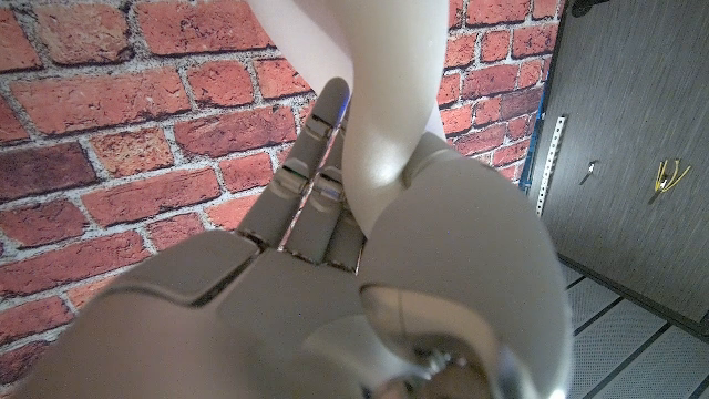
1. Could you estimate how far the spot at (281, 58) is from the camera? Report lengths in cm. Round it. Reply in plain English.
The z-distance from the camera to the spot at (281, 58) is 40 cm.
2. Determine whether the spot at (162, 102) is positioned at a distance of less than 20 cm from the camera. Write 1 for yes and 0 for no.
0
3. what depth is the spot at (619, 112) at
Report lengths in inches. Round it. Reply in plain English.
From the viewpoint of this photo, the spot at (619, 112) is 50 in away.
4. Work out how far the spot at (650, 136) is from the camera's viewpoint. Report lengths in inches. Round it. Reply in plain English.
The range from the camera to the spot at (650, 136) is 48 in.
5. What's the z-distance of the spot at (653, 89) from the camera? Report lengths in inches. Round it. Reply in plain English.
Seen from the camera, the spot at (653, 89) lies at a depth of 46 in.
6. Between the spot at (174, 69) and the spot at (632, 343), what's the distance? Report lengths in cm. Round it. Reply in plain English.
The segment joining the spot at (174, 69) and the spot at (632, 343) has a length of 211 cm.
